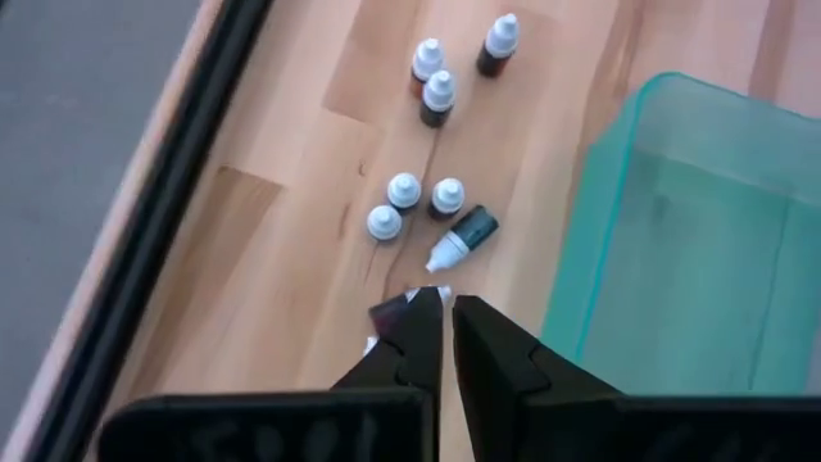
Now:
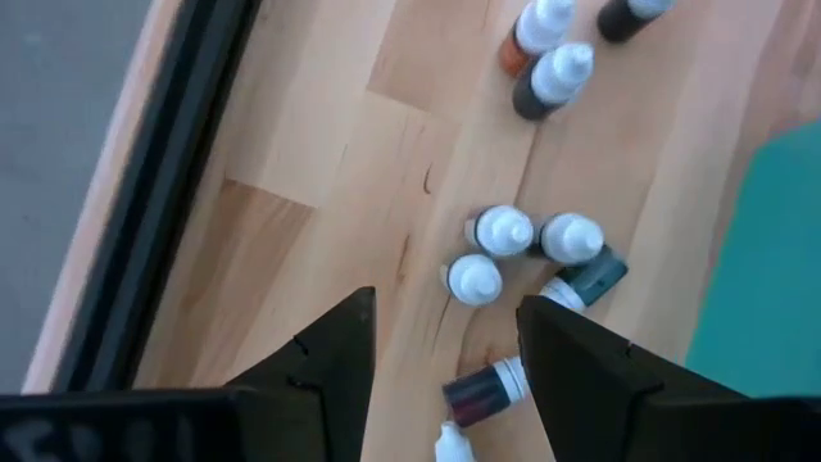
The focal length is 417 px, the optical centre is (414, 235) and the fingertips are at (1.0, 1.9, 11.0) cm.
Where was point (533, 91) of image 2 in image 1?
[425, 104]
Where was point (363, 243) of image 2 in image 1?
[316, 210]
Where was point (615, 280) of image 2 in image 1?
[489, 230]
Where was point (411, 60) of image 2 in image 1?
[351, 89]
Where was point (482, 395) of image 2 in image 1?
[395, 310]
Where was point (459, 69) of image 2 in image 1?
[383, 95]
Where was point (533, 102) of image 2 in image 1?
[428, 112]
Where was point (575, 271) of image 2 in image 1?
[460, 223]
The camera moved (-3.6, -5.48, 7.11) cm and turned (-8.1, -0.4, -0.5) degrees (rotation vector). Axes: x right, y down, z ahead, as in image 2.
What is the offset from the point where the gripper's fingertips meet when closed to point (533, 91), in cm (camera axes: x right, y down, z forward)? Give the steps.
In image 1: (425, 104)
Lens distortion: small
Without the rotation = (425, 104) rotated by (8.1, 0.4, 0.5) degrees = (430, 36)
Parallax in x = 430 - 533 = -103 px
Pixels from centre = 430 - 414 = 16 px
Depth = (focal length × move right - pixels from centre × move ahead) / parallax = (417 × (-3.6) - 16 × 7.11) / (-103) = (-1501.2 - 113.76) / (-103) = -1614.96 / (-103) = 15.7 cm
Right of the camera = (x - centre x) × depth / focal length = (533 - 414) × 15.7 / 417 = 4.5 cm
Down from the camera = (y - centre y) × depth / focal length = (91 - 235) × 15.7 / 417 = -5.4 cm
From the fingertips = (right, down, depth) - fingertips = (4.5, -5.4, 15.7) - (1.0, 1.9, 11.0) = (3.5, -7.3, 4.7) cm
Between the fingers? no
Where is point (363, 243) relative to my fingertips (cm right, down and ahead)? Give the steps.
In image 1: (316, 210)
Lens distortion: small
Without the rotation = (316, 210) rotated by (8.1, 0.4, 0.5) degrees = (318, 149)
Parallax in y = 149 - 243 = -94 px
Pixels from centre = 149 - 235 = -86 px
Depth = (focal length × move down - pixels from centre × move ahead) / parallax = (417 × (-5.48) - (-86) × 7.11) / (-94) = (-2285.16 - (-611.46)) / (-94) = -1673.7 / (-94) = 17.8 cm
Right of the camera = (x - centre x) × depth / focal length = (363 - 414) × 17.8 / 417 = -2.2 cm
Down from the camera = (y - centre y) × depth / focal length = (243 - 235) × 17.8 / 417 = 0.3 cm
From the fingertips = (right, down, depth) - fingertips = (-2.2, 0.3, 17.8) - (1.0, 1.9, 11.0) = (-3.2, -1.6, 6.8) cm
Between the fingers? no
